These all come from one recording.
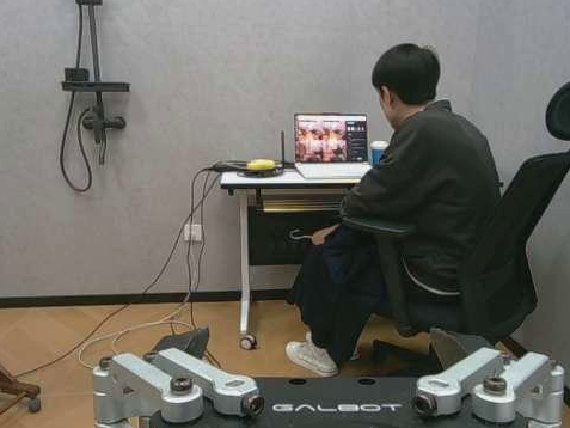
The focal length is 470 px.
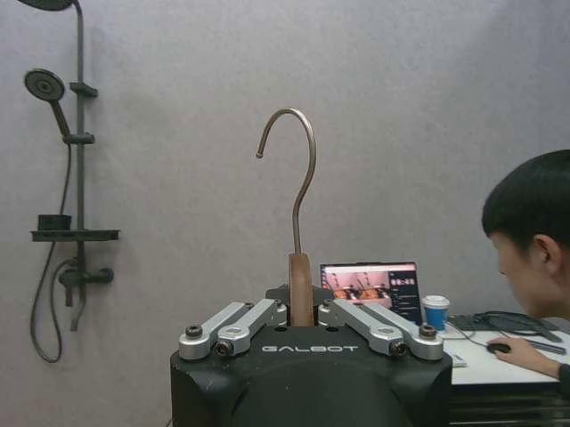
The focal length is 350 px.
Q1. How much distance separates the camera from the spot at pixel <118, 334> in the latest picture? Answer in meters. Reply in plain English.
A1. It's about 1.35 metres away.

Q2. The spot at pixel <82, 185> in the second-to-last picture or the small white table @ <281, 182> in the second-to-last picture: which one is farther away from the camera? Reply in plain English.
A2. That's the spot at pixel <82, 185> in the second-to-last picture.

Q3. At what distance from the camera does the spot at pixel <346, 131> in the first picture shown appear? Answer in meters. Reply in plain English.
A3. Roughly 2.18 metres.

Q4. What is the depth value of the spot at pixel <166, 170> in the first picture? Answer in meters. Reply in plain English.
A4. The spot at pixel <166, 170> in the first picture sits about 2.32 metres away.

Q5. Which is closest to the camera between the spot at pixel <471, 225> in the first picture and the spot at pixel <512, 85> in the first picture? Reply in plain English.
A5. The spot at pixel <471, 225> in the first picture is in front.

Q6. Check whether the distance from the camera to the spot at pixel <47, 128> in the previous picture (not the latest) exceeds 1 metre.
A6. Yep

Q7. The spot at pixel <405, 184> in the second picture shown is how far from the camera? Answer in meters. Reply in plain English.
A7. Estimated at 1.38 metres.

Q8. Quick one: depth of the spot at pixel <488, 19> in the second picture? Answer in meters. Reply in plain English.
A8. The camera is 1.39 metres from the spot at pixel <488, 19> in the second picture.

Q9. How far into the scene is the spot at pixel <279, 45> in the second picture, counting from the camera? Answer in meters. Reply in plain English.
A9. The depth is 1.37 metres.

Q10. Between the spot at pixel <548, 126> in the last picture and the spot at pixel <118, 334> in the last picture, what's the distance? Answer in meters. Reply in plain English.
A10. Straight line: 1.85 metres.

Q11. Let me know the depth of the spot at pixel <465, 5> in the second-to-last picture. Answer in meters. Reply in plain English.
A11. It's about 2.25 metres away.

